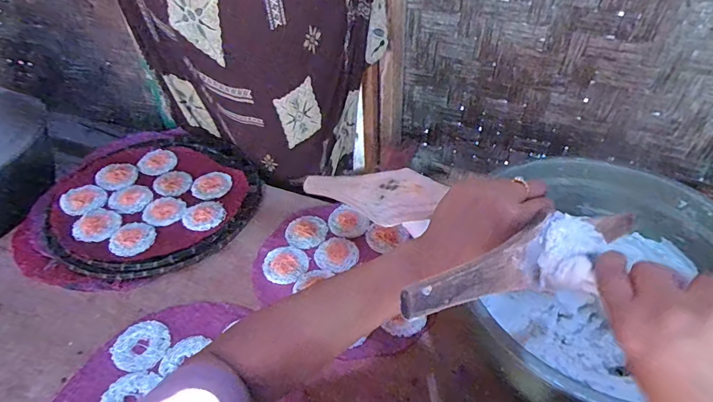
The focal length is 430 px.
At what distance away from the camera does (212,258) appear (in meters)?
0.778

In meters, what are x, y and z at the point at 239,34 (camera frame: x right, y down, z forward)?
(-0.216, -0.308, 0.787)

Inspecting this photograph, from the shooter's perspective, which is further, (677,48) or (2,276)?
(2,276)

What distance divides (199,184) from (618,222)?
768 mm

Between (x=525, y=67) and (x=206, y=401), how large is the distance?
2.334ft

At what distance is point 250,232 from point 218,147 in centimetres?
27.6

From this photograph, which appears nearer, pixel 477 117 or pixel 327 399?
pixel 327 399

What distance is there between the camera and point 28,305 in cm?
70.0

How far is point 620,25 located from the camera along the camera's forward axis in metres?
0.653

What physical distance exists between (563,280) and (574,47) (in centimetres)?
53.7

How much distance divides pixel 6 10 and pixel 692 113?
1.579 meters

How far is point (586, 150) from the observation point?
31.69 inches

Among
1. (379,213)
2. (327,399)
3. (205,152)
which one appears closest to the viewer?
(379,213)

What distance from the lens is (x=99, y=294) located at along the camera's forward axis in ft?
2.332

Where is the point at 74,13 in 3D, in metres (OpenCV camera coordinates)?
(-0.730, -0.484, 1.103)

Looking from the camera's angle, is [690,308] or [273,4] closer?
[690,308]

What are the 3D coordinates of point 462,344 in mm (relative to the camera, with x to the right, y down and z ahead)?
(158, 214, 636)

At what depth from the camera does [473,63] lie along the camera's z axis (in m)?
0.791

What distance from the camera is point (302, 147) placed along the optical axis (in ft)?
2.902

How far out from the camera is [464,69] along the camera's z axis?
31.62 inches

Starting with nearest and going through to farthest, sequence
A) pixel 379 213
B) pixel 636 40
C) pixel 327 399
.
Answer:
pixel 379 213
pixel 327 399
pixel 636 40

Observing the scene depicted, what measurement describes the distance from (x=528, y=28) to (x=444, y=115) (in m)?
0.232

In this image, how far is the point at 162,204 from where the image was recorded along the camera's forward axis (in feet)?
2.796
